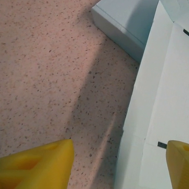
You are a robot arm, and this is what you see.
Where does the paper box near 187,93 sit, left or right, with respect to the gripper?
In this image, the paper box near 187,93 sits on the gripper's right.

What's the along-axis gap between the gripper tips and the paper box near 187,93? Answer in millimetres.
The fingertips would draw even with the paper box near 187,93 after a forward move of 110 mm.

